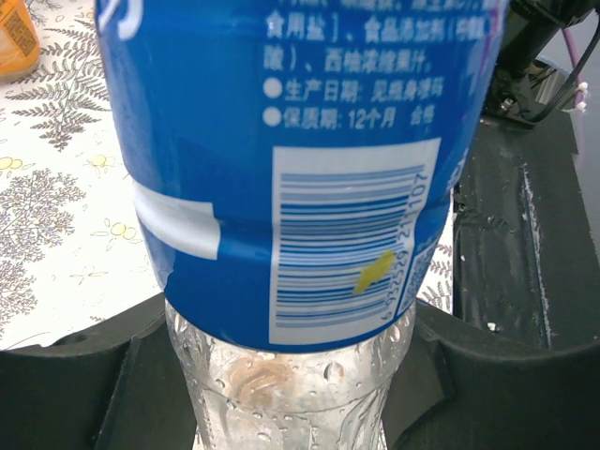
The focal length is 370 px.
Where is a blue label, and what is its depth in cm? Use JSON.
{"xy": [294, 131], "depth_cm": 4.0}
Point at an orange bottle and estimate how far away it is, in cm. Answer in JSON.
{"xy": [20, 46], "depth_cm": 27.4}
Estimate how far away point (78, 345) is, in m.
0.07
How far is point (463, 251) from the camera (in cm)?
28.1
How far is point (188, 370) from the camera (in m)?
0.08
